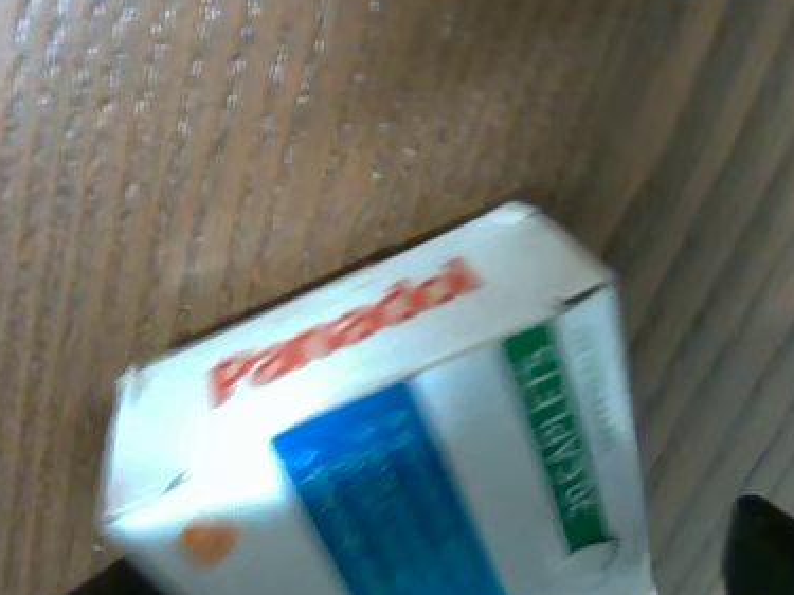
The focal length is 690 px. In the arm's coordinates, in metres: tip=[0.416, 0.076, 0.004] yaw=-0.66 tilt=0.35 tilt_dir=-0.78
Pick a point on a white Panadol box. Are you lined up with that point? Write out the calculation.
White Panadol box: pixel (371, 483)
Going straight down, the gripper lands at: (461, 534)
Gap right in the image ≈ -0.014 m
Gap up in the image ≈ 0.028 m
Image right, in the arm's axes = (cos(yaw), sin(yaw)) = (cos(-0.66), sin(-0.66)) = (0.790, -0.613)
Image up, in the arm's axes = (-sin(yaw), cos(yaw)) = (0.613, 0.790)
Move = gap right × image right + gap up × image up = -0.014 × (0.790, -0.613) + 0.028 × (0.613, 0.790) = (0.006, 0.031) m
New position = tip + move = (0.416, 0.076) + (0.006, 0.031) = (0.422, 0.107) m
Distance to move = √(0.006² + 0.031²) = 0.032 m
Lined up (within 0.02 m)? 0.032 ≥ 0.02, so no
